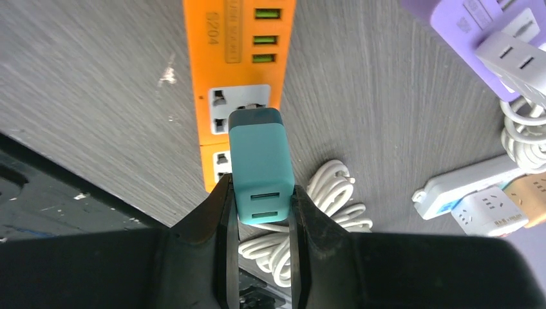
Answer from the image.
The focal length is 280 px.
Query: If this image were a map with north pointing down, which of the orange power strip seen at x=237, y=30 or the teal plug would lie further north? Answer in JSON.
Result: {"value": "the teal plug"}
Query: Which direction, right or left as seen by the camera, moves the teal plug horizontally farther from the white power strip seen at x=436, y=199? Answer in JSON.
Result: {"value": "left"}
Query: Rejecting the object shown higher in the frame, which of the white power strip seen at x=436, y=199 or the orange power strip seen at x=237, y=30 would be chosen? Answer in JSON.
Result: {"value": "the white power strip"}
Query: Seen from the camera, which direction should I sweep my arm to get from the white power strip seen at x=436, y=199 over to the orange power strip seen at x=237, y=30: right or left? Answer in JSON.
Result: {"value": "left"}
